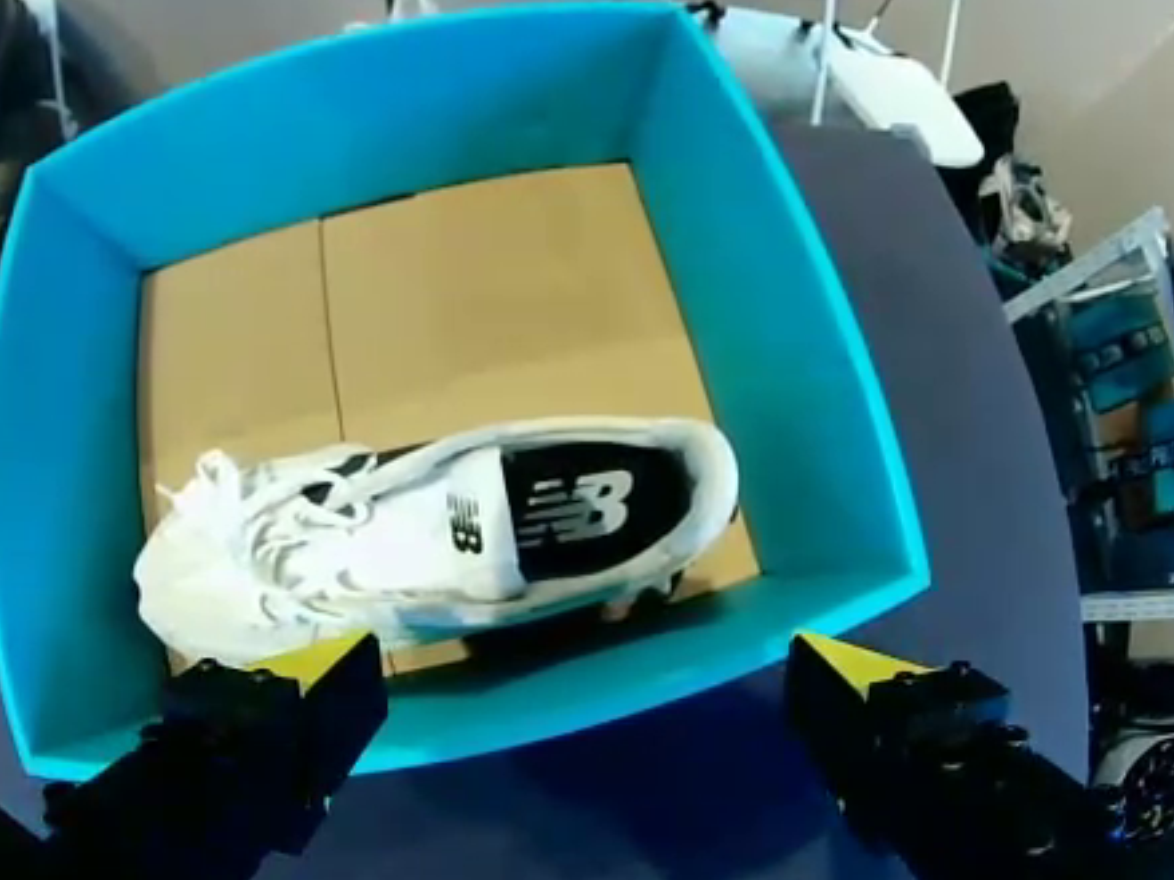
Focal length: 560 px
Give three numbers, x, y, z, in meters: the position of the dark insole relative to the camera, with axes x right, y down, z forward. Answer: (0.003, 0.030, 0.258)
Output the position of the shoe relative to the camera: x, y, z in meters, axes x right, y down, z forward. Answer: (-0.028, 0.030, 0.187)
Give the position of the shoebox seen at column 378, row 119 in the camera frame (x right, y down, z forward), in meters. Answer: (-0.113, -0.172, 0.257)
